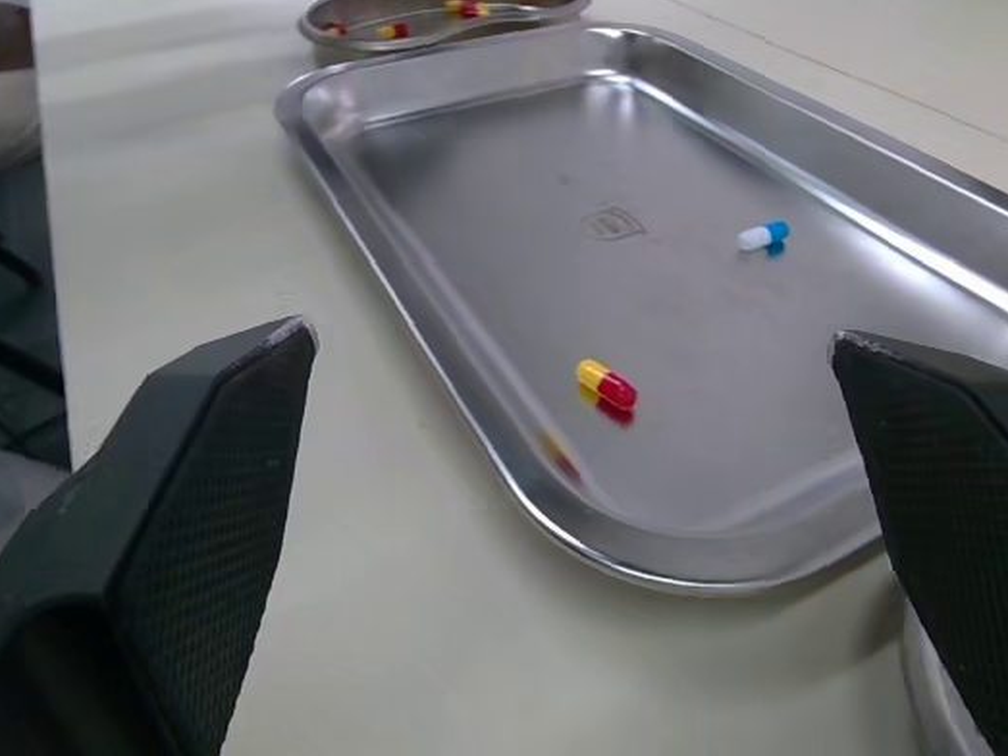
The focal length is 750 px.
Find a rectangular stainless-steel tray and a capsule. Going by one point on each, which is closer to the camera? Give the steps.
Rectangular stainless-steel tray: at (546, 191), depth ≈ 31.6 cm
Capsule: at (598, 378), depth ≈ 21.5 cm
Depths: 21.5 < 31.6
Closer to the camera: capsule
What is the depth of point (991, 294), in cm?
24.9
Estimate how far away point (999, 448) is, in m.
0.068
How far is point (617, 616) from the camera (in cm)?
16.6
